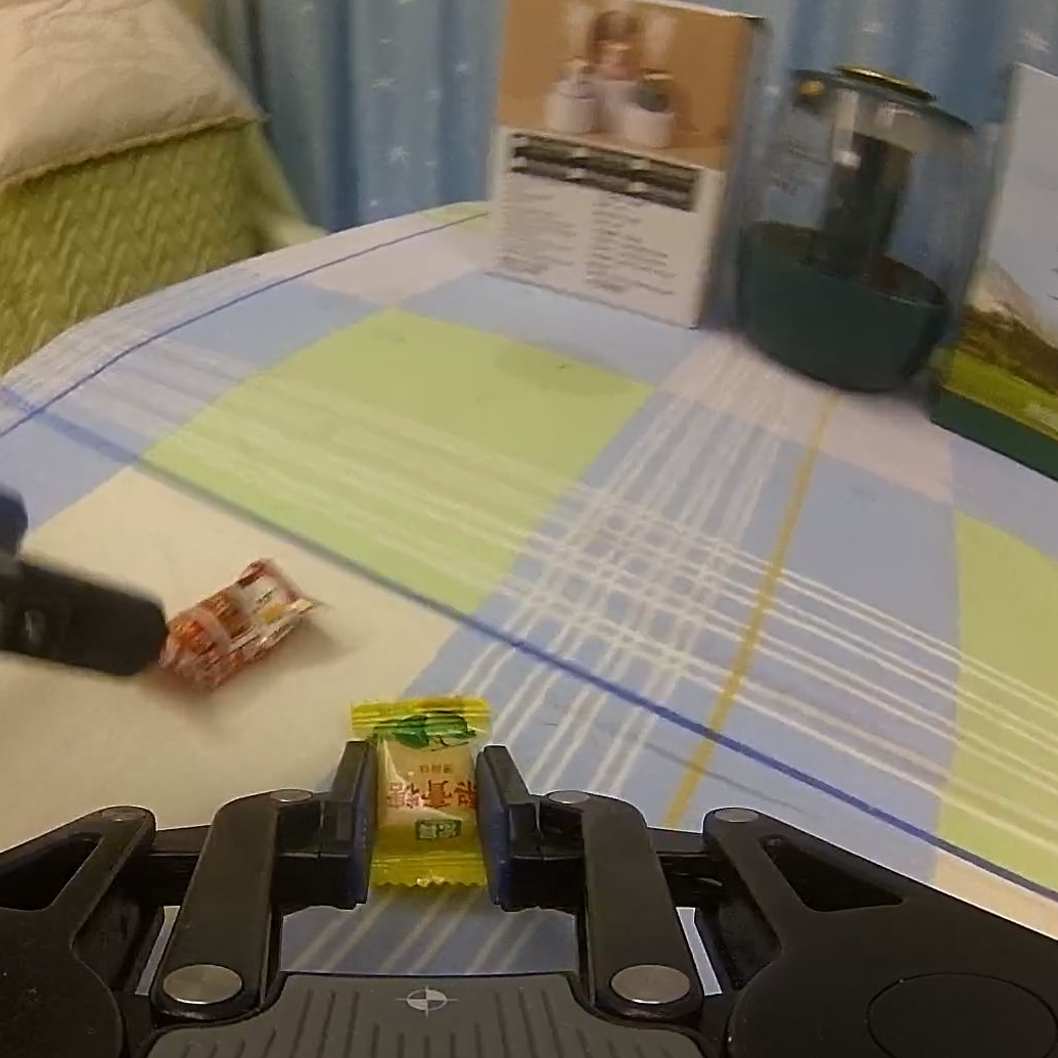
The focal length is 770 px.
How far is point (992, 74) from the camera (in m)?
0.410
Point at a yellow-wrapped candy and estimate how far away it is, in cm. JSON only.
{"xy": [421, 798], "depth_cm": 13.7}
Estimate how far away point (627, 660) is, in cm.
20.8
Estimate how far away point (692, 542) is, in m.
0.248
